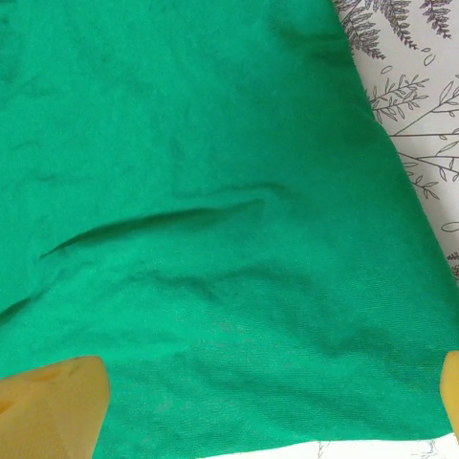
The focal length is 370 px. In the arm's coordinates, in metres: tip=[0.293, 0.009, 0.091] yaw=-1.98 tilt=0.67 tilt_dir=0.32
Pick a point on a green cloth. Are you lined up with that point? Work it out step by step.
Green cloth: pixel (192, 212)
Going straight down, the gripper lands at: (355, 316)
Gap right in the image ≈ -0.087 m
Gap up in the image ≈ 0.050 m
Image right, in the arm's axes = (cos(yaw), sin(yaw)) = (cos(-1.98), sin(-1.98)) = (-0.398, -0.917)
Image up, in the arm's axes = (-sin(yaw), cos(yaw)) = (0.917, -0.398)
Move = gap right × image right + gap up × image up = -0.087 × (-0.398, -0.917) + 0.050 × (0.917, -0.398) = (0.080, 0.060) m
Target = tip + move = (0.293, 0.009) + (0.080, 0.060) = (0.373, 0.069) m
Distance to move = √(0.080² + 0.060²) = 0.100 m
Lined up (within 0.02 m)? 0.100 ≥ 0.02, so no
